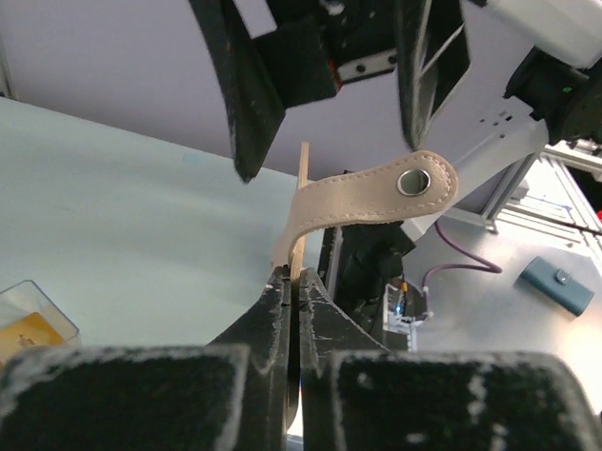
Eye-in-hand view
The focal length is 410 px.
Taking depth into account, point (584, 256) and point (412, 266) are 0.392 m apart.
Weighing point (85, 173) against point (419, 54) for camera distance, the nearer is point (419, 54).
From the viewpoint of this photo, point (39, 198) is 0.602 m away.
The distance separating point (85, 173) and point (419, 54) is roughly 0.632 m.
